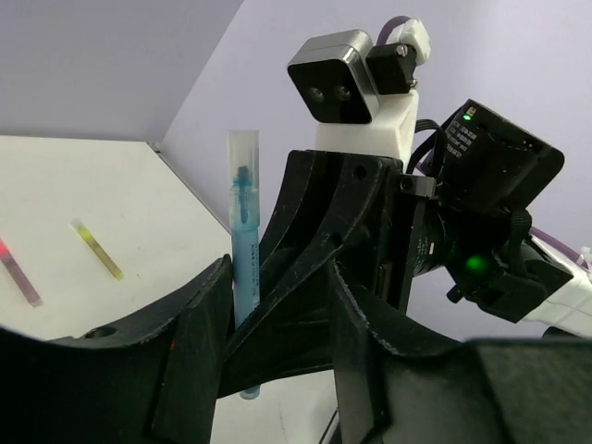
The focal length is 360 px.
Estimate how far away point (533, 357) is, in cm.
3.3
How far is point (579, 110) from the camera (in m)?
0.567
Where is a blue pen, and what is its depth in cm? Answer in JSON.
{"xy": [243, 142], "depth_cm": 13.5}
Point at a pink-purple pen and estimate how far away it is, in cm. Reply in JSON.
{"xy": [30, 293], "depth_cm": 43.0}
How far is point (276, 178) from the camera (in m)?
0.806
